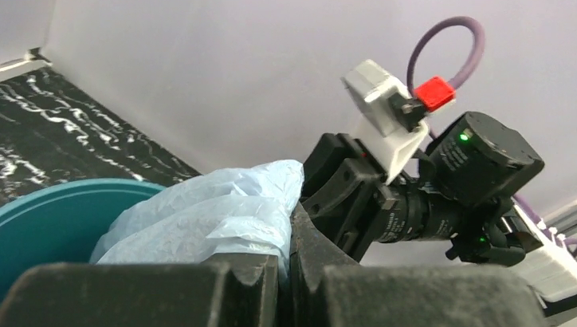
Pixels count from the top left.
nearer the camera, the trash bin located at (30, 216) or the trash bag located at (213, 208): trash bag
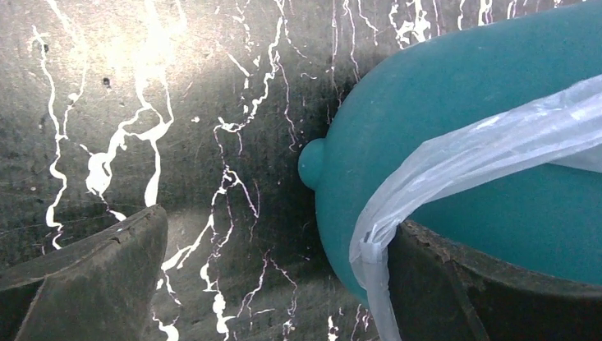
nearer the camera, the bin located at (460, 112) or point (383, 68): bin located at (460, 112)
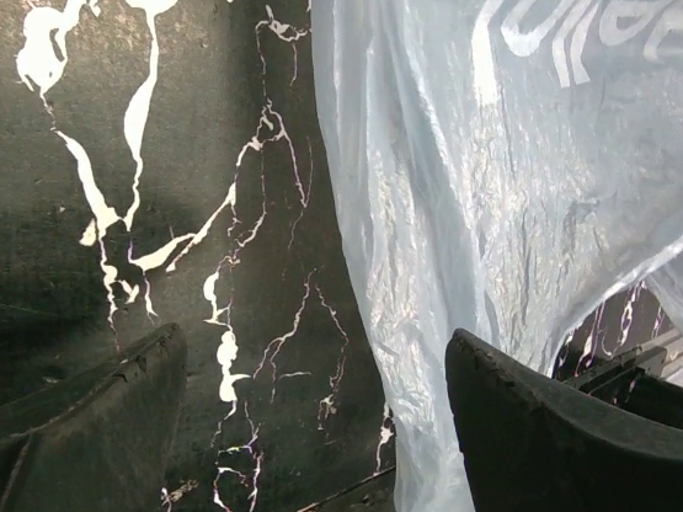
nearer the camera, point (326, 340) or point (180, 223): point (180, 223)
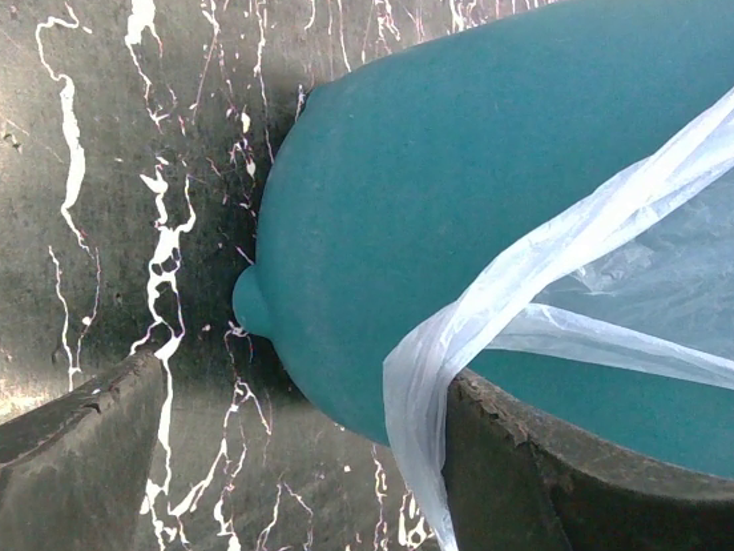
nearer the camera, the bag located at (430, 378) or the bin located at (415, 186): bag
